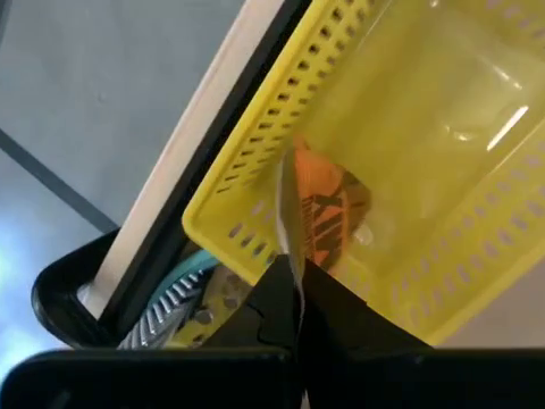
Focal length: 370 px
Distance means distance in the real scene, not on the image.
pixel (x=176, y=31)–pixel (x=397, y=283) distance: 104 centimetres
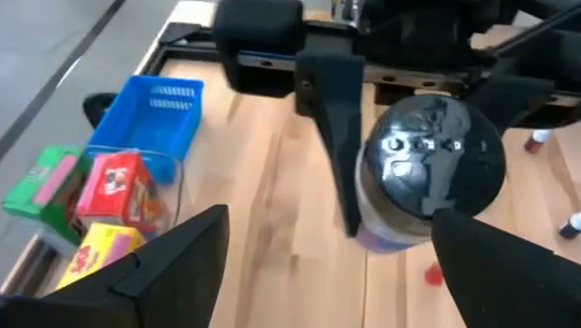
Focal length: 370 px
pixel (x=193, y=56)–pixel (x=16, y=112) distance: 165 centimetres
